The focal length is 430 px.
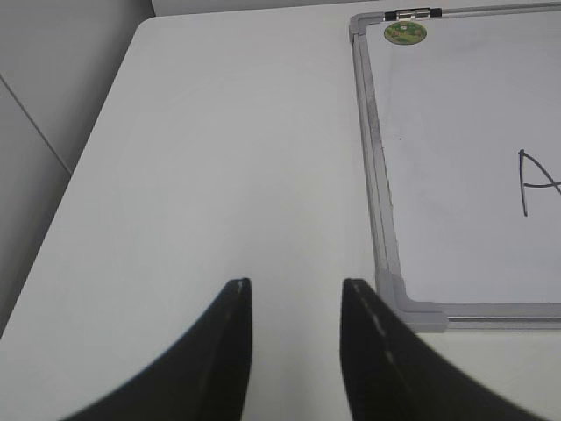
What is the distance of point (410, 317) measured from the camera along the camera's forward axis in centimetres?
33.4

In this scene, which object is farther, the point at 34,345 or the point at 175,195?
the point at 175,195

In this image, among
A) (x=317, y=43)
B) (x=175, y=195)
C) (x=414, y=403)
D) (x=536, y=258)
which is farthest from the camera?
(x=317, y=43)

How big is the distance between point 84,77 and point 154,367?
593 mm

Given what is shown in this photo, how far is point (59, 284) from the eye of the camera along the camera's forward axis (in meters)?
0.393

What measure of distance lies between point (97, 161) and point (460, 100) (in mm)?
413

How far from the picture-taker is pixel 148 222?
0.427 m

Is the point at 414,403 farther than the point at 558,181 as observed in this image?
No

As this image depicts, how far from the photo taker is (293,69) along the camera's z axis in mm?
558

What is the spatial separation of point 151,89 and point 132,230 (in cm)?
22.4

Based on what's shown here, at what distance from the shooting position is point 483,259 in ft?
1.190

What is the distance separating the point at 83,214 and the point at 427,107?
1.265 feet

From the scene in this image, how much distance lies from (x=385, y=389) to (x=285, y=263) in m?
0.311

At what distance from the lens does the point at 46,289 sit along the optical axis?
39.1cm

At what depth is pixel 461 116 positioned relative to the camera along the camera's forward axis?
47.1 centimetres

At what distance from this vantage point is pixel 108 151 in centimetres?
49.8

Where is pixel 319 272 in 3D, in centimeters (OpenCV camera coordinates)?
(3.4, 6.6, 37.4)

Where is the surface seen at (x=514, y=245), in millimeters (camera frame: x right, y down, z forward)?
(198, 41, 368)

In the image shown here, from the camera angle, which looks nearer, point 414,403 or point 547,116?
point 414,403

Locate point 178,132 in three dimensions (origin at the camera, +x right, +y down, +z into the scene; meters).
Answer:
(-0.119, -0.075, 0.506)

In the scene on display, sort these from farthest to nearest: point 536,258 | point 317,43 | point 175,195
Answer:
point 317,43
point 175,195
point 536,258

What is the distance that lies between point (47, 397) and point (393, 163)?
363mm

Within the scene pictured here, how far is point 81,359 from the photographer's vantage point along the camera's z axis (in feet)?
1.141
